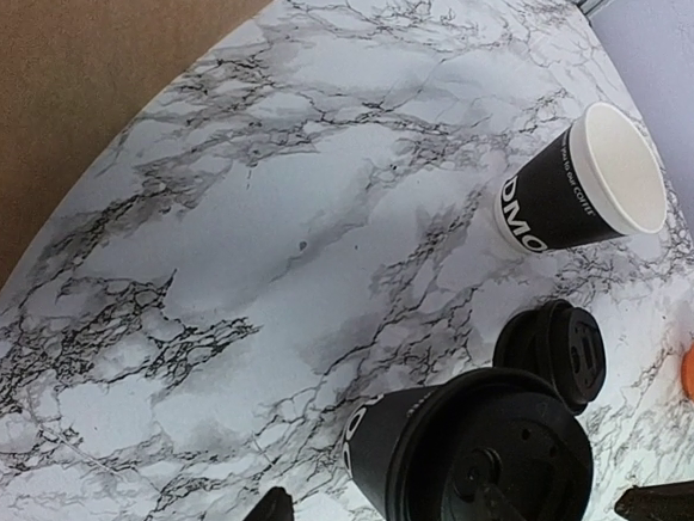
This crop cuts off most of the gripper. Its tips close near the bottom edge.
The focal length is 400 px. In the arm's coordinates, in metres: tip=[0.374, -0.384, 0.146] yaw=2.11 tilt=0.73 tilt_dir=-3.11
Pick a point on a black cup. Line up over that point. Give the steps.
Black cup: at (421, 447)
Spot straight below the gripper: (289, 432)
Offset right in the picture ≈ 0.025 m
Offset up in the picture ≈ 0.009 m, ignoring height (the point only appears below the landing spot because of the viewpoint)
Picture right, in the arm's axes = (cos(yaw), sin(yaw)) = (cos(2.11), sin(2.11)) = (-0.513, 0.858)
Picture up, in the arm's axes = (-sin(yaw), cos(yaw)) = (-0.858, -0.513)
Move = offset right · picture right + offset up · picture up = 0.025 · (-0.513, 0.858) + 0.009 · (-0.858, -0.513) = (-0.021, 0.017) m
Goal = tip + move = (0.374, -0.384) + (-0.021, 0.017) = (0.353, -0.367) m
Length of the move = √((-0.021)² + 0.017²) = 0.027 m
Lined up before moving (within 0.02 m)? 0.027 ≥ 0.02, so no
